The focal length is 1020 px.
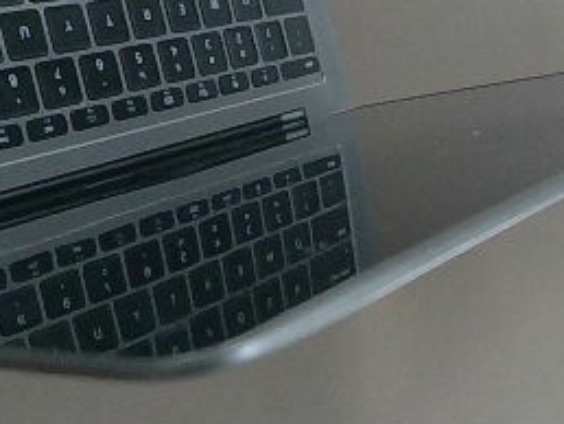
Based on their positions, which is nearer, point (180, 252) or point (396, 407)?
point (180, 252)

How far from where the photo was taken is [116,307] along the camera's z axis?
0.147m

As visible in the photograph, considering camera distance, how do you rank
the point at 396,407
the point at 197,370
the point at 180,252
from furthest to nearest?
the point at 396,407
the point at 180,252
the point at 197,370

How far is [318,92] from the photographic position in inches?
17.59

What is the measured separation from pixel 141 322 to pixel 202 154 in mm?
254

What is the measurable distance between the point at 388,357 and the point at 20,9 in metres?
0.236

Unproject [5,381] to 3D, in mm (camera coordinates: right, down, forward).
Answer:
(-89, 55, 326)

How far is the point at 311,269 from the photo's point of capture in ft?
0.486

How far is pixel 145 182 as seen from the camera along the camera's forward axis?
1.201 feet

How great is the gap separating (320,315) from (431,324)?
0.385 meters

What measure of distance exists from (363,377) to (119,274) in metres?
0.299

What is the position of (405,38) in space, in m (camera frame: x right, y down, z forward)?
(0.062, -0.088, 0.516)

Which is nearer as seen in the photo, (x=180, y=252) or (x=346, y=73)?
(x=180, y=252)

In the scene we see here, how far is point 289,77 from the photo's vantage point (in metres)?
0.433

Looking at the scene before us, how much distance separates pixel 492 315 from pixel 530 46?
0.168 m

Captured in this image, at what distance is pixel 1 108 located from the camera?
325mm

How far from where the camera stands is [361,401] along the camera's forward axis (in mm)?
456

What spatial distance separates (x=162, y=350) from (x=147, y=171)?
0.256 m

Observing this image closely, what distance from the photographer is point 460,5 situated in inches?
22.02

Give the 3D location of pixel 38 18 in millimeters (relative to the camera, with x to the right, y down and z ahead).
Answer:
(-83, -66, 339)

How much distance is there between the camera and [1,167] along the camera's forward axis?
32.3 centimetres

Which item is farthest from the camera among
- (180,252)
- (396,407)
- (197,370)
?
(396,407)
